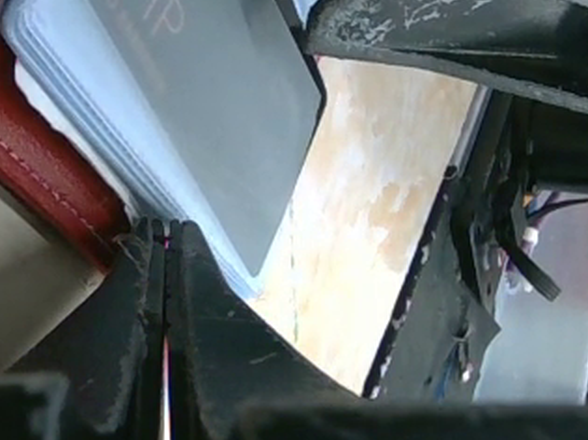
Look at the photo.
From this vantage point, how far off is the point at (236, 174)? [cm] Return JSON. Answer: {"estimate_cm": 16.4}
Let me check the distance from the point at (204, 278) to the point at (195, 127). [cm] Return JSON. Answer: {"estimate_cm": 4.3}
Would you say the point at (133, 27) sits under 30 cm away from the camera? Return JSON. Answer: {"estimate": true}
Tell me how far into the scene the point at (391, 299) sits, measured from the camera. [cm] Return JSON. Answer: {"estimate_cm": 30.4}
Please report the distance between the lens and the point at (204, 278). [cm] Return JSON. Answer: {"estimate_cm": 11.3}
How far is the point at (249, 321) from where the picture was taken? [cm] Return JSON. Answer: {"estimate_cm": 9.8}
